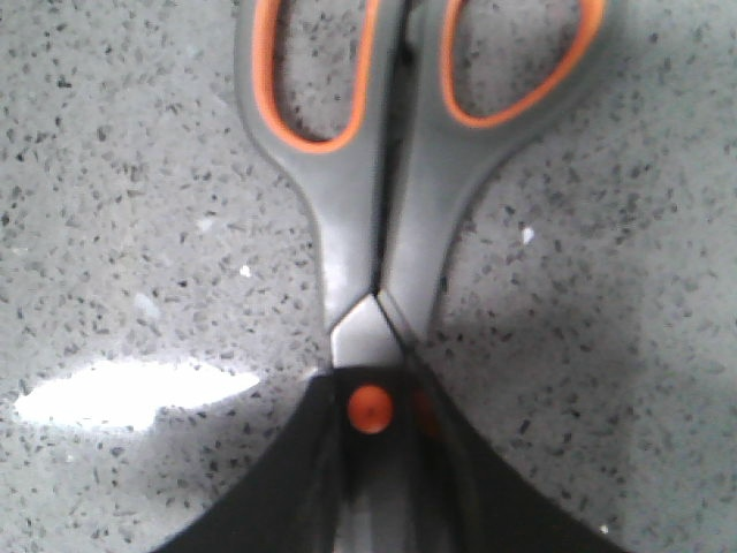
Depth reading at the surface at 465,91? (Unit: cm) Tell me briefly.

The surface at 465,91 sits about 12.4 cm away.

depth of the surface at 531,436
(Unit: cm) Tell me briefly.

Depth: 12.6 cm.

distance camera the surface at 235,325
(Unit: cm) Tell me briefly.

12.7 cm from the camera.

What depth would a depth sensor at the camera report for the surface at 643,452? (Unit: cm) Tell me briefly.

I'd say 12.7 cm.

